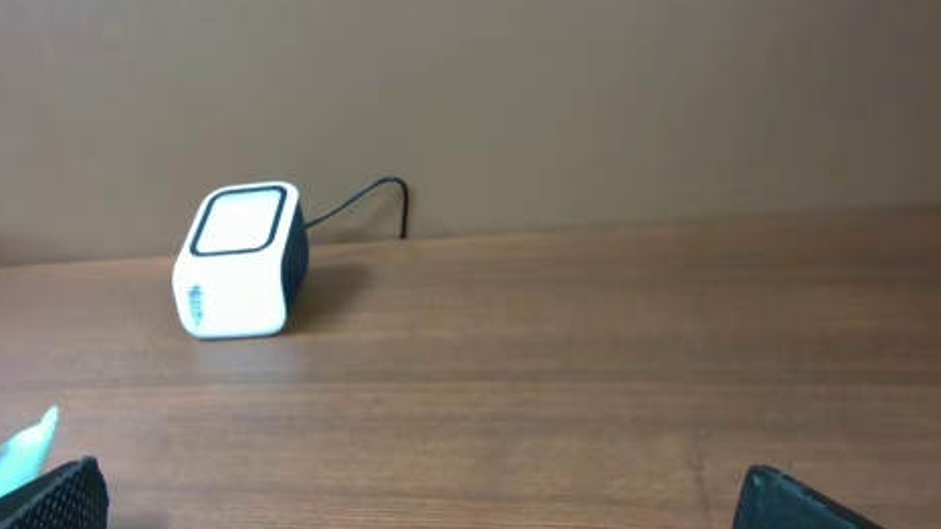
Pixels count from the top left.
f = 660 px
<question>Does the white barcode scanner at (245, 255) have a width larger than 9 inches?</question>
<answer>no</answer>
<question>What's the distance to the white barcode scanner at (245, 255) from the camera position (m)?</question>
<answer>0.505 meters</answer>
